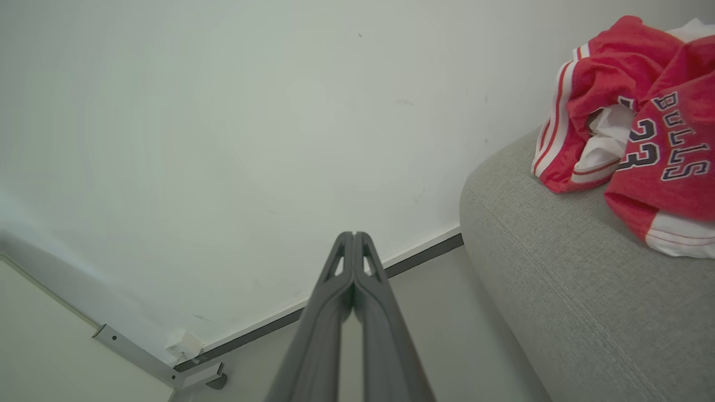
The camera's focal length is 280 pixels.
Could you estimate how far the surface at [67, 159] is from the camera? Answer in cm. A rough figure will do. 65 centimeters
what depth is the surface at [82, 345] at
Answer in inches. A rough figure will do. 28 inches
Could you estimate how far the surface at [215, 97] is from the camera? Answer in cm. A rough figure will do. 59 centimeters
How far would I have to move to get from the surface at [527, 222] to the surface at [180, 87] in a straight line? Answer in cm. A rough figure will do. 70 centimeters
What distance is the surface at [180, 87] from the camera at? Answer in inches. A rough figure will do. 23 inches
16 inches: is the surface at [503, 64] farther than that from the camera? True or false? true
